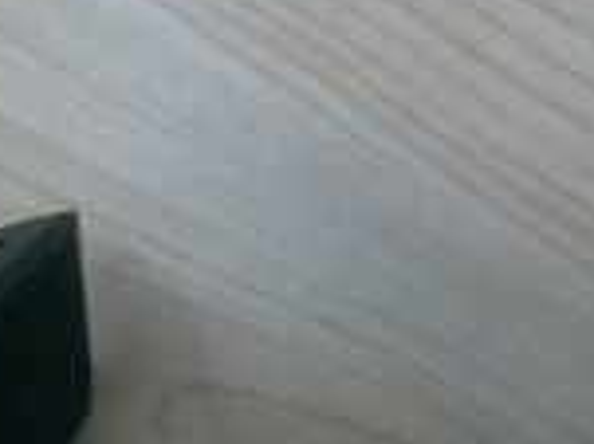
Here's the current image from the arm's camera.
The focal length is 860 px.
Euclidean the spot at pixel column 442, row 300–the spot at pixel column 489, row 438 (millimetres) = 18
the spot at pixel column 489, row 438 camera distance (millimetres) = 102
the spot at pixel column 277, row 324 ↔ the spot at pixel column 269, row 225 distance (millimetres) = 14
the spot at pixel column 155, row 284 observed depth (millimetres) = 112
